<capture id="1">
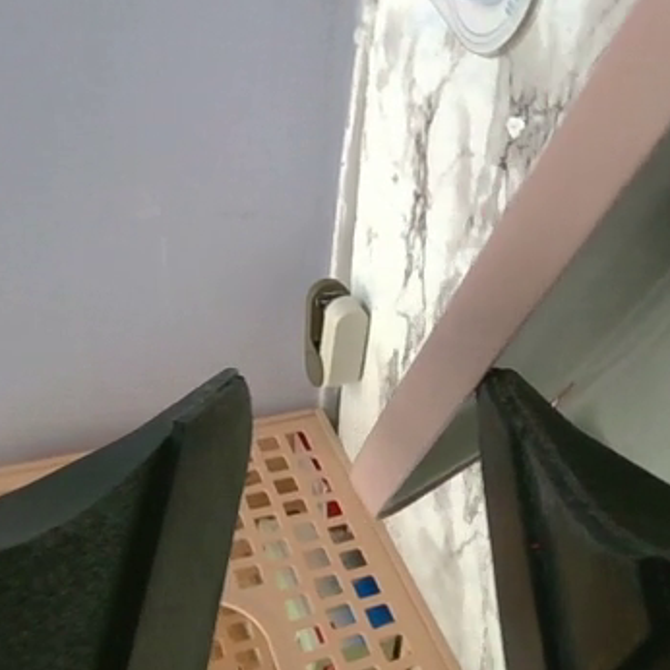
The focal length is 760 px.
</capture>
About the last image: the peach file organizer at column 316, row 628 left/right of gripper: left
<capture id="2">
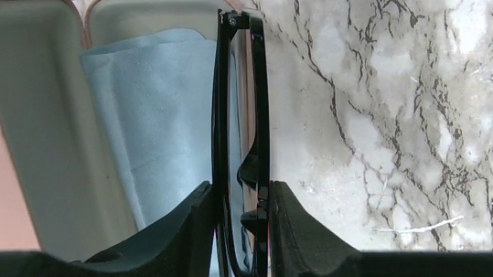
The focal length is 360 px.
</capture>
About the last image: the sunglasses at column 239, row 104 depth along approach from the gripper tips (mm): 24
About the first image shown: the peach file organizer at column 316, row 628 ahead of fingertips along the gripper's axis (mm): 42
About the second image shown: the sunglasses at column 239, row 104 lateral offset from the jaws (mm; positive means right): -1
